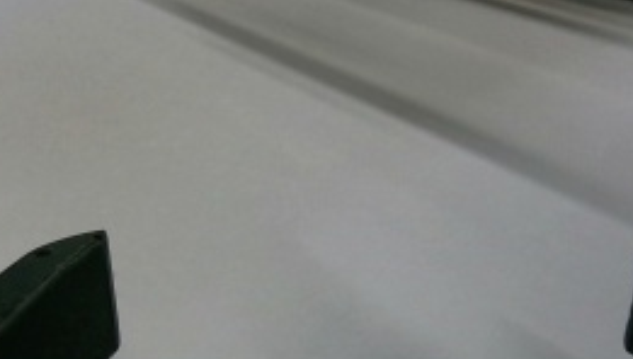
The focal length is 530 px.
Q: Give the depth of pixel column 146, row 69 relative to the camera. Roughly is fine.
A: 23cm
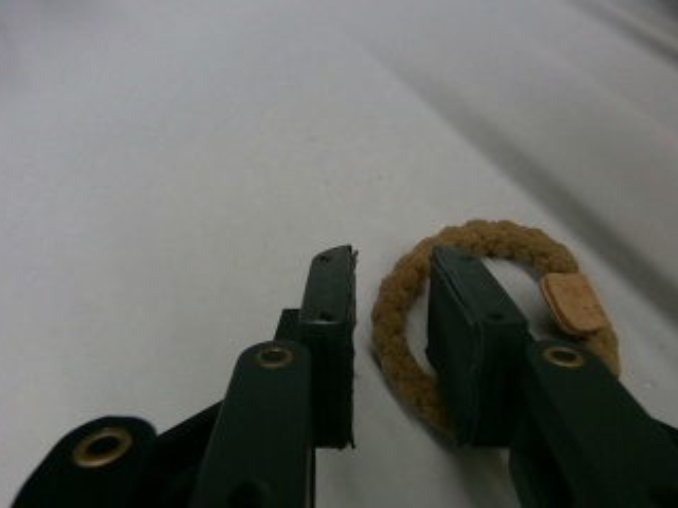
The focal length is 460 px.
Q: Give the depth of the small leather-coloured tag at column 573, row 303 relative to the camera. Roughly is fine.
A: 10cm
